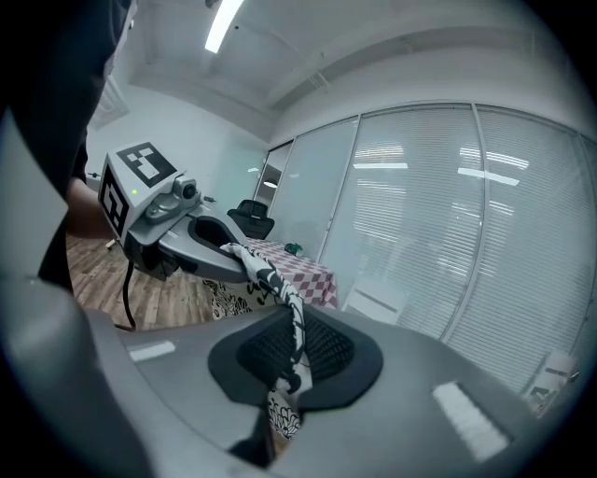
Query: Estimate depth: point <209, 282>.
[A] 0.040 m
[B] 0.019 m
[C] 0.082 m
[D] 0.172 m
Result: [D] 0.172 m
Query: point <266, 125> or point <313, 182> nearer to camera
[A] point <313, 182>
[B] point <266, 125>
Result: [A] point <313, 182>
Query: how far is it point <209, 282> to point <364, 235>
[A] 0.270 m
[B] 1.044 m
[C] 0.531 m
[D] 0.138 m
Result: [B] 1.044 m
Query: How far off is point <226, 149> from whoever took this picture?
[A] 4.116 m
[B] 2.240 m
Result: [B] 2.240 m
Query: Quick one: depth of point <193, 194>?
[A] 0.152 m
[B] 0.257 m
Result: [A] 0.152 m
Query: What's the z-distance of point <366, 202> from the camera?
[A] 1.580 m
[B] 1.048 m
Result: [B] 1.048 m
